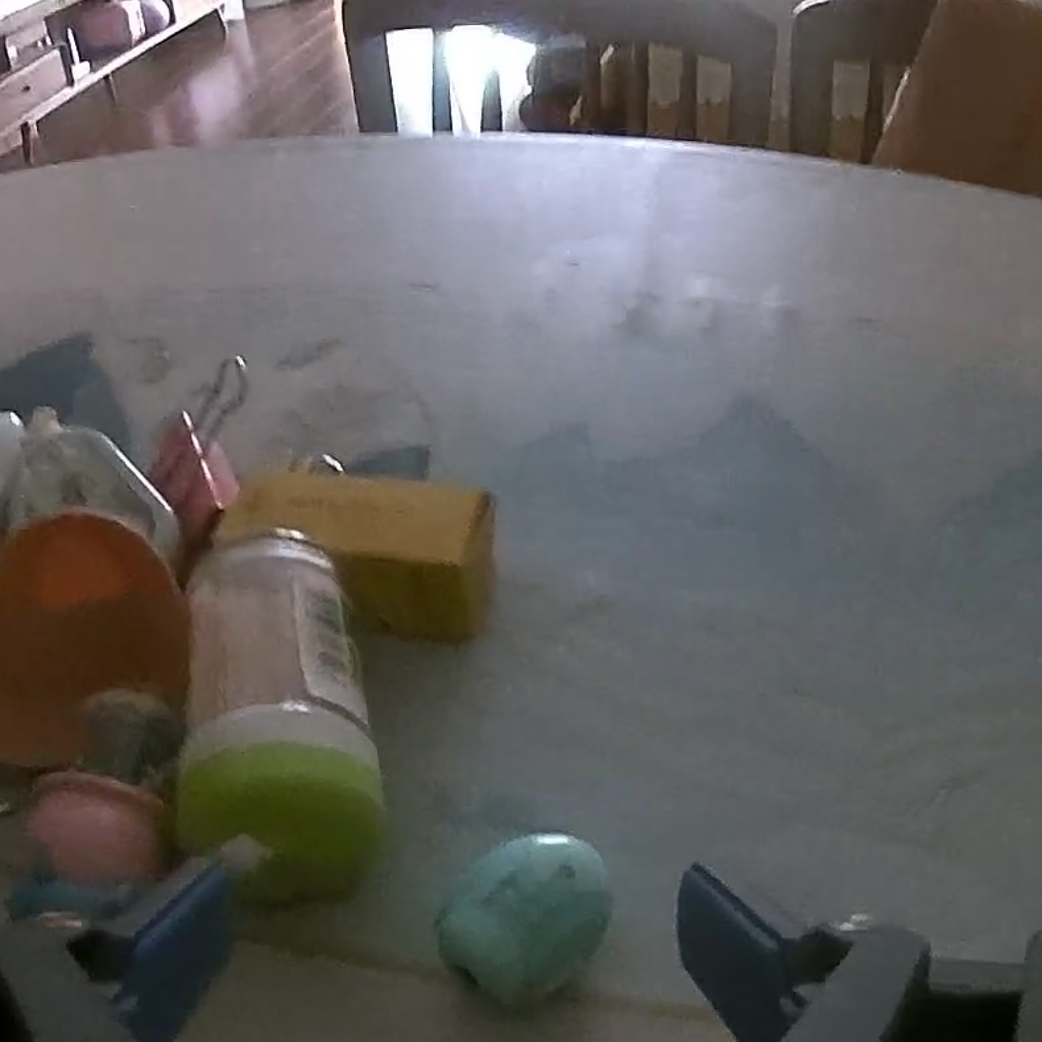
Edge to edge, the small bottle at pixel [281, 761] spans 3.9 cm.
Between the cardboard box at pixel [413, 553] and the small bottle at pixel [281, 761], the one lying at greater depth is the cardboard box.
